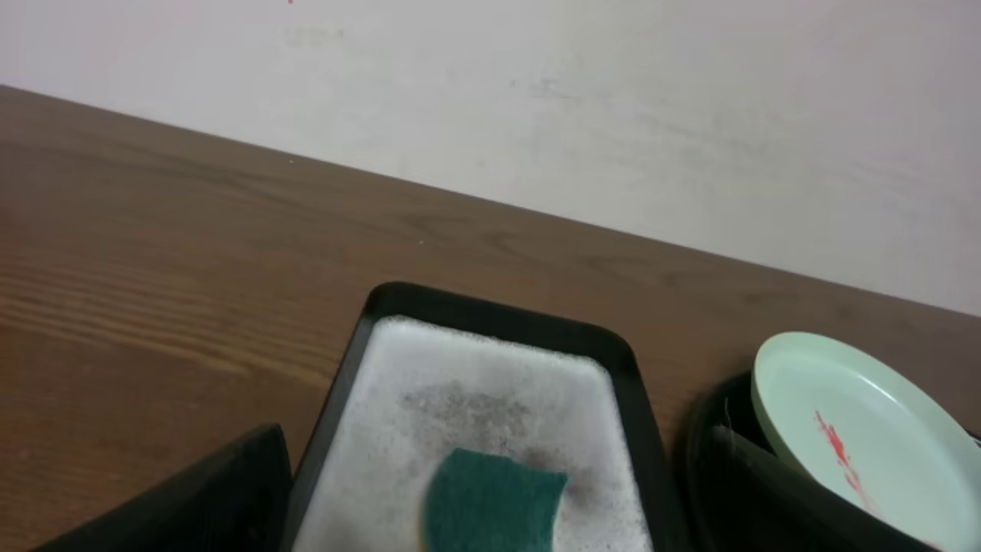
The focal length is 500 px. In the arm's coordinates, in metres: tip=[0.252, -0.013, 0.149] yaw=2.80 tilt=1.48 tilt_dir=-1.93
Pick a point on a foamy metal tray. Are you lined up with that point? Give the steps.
Foamy metal tray: pixel (475, 374)
Spot straight below the gripper: below the picture
Gap right in the picture ≈ 0.028 m
Gap up in the picture ≈ 0.188 m
Picture right, in the arm's axes = (cos(yaw), sin(yaw)) = (cos(2.80), sin(2.80)) = (-0.942, 0.335)
Picture up, in the arm's axes = (-sin(yaw), cos(yaw)) = (-0.335, -0.942)
Move = gap right * picture right + gap up * picture up = 0.028 * (-0.942, 0.335) + 0.188 * (-0.335, -0.942) = (-0.089, -0.168) m
New position = tip + move = (0.252, -0.013) + (-0.089, -0.168) = (0.163, -0.181) m
Length of the move = sqrt((-0.089)^2 + (-0.168)^2) = 0.190 m
Lined up (within 0.02 m)? 0.190 >= 0.02, so no
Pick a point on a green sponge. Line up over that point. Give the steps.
Green sponge: pixel (492, 497)
Spot straight below the gripper: below the picture
Gap right in the picture ≈ 0.035 m
Gap up in the picture ≈ 0.086 m
Picture right, in the arm's axes = (cos(yaw), sin(yaw)) = (cos(2.80), sin(2.80)) = (-0.942, 0.335)
Picture up, in the arm's axes = (-sin(yaw), cos(yaw)) = (-0.335, -0.942)
Move = gap right * picture right + gap up * picture up = 0.035 * (-0.942, 0.335) + 0.086 * (-0.335, -0.942) = (-0.062, -0.069) m
New position = tip + move = (0.252, -0.013) + (-0.062, -0.069) = (0.190, -0.082) m
Length of the move = sqrt((-0.062)^2 + (-0.069)^2) = 0.093 m
Lined up to begin with (within 0.02 m)? 0.093 >= 0.02, so no
